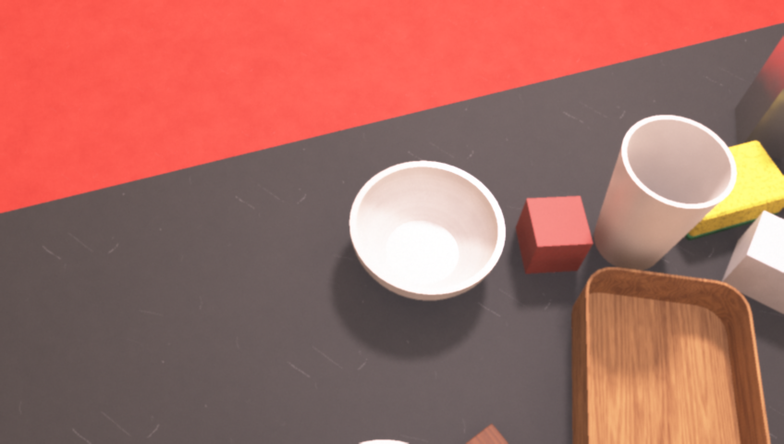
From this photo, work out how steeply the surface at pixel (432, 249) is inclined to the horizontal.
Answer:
0 degrees.
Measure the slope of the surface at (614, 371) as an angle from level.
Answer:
0 degrees.
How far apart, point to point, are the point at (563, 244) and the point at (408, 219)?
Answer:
13 centimeters.
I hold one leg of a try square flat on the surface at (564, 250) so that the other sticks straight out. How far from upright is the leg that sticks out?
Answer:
90 degrees.
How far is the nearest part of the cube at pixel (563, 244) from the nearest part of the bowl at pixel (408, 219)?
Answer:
2 centimeters.
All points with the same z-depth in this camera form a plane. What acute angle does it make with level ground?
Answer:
32 degrees.
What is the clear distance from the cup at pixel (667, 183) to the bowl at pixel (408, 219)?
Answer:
8 centimeters.
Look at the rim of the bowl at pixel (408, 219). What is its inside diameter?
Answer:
11 centimeters.
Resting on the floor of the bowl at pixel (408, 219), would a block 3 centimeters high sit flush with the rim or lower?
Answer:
Yes.
